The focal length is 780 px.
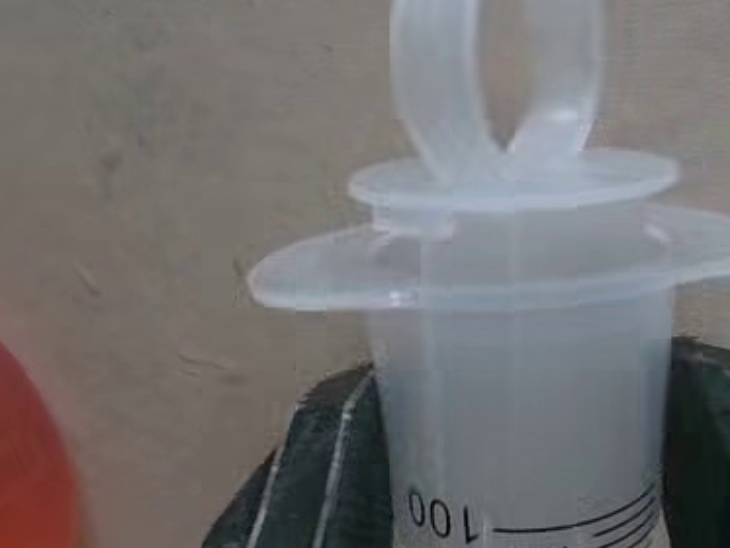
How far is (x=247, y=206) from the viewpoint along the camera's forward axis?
11.0 centimetres

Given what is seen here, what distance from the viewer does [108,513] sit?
12.7cm

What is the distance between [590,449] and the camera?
0.080 meters

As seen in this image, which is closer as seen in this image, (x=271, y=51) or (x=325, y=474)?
(x=325, y=474)

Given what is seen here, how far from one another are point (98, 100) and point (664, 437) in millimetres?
86

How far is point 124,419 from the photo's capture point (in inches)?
4.79

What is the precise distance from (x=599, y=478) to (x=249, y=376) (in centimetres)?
5.5

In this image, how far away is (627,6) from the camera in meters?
0.098

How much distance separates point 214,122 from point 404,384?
0.047 m

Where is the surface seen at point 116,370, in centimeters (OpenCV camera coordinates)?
(-3.7, 1.5, 12.0)

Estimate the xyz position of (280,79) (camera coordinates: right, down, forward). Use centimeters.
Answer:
(-1.1, -2.5, 10.5)

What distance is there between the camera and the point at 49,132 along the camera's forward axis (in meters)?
0.114

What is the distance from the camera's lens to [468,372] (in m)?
0.079

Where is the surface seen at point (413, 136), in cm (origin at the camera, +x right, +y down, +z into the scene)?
(0.5, -1.5, 8.4)

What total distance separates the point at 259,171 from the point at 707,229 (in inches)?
2.34

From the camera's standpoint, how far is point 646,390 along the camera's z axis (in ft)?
0.267

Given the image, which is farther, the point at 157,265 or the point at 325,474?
the point at 157,265

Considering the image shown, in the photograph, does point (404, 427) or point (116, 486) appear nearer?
point (404, 427)

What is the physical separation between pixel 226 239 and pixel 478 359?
4.7cm

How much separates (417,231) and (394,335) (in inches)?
0.45

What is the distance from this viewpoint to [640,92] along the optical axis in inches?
3.94
